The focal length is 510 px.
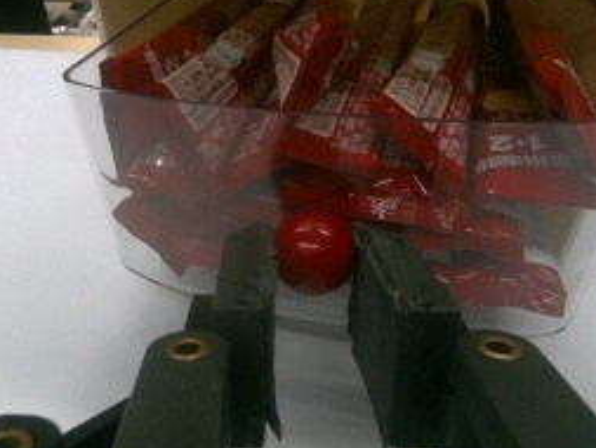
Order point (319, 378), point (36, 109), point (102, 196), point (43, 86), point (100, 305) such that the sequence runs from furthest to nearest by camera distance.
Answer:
1. point (43, 86)
2. point (36, 109)
3. point (102, 196)
4. point (100, 305)
5. point (319, 378)

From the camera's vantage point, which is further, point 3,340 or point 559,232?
point 3,340

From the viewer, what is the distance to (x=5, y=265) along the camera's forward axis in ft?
0.609

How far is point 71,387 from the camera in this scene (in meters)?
0.146

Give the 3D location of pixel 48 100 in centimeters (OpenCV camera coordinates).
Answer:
(-14.8, -7.3, 29.5)

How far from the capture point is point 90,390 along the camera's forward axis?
0.145 m

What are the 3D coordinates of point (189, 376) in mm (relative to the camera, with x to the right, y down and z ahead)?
(-13, 19, 62)

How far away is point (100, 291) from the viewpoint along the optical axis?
0.577ft

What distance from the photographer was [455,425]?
0.242ft

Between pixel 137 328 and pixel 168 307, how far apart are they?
0.041 ft

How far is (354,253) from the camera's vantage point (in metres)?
0.095

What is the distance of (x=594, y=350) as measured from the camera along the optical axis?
156 millimetres

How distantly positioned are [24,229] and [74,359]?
0.076m

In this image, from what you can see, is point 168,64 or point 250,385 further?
point 168,64

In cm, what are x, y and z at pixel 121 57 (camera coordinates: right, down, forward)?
(-4.4, -4.1, 12.5)

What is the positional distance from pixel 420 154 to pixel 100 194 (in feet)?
0.512

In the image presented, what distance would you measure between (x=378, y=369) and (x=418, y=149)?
0.054 meters

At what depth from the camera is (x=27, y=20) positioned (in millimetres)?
761

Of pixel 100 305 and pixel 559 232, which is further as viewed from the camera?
pixel 100 305

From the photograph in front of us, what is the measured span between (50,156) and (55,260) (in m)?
0.080

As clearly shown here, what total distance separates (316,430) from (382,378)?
0.217 ft

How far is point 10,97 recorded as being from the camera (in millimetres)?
297

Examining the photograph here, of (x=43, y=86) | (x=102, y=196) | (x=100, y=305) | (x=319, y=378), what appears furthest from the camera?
(x=43, y=86)
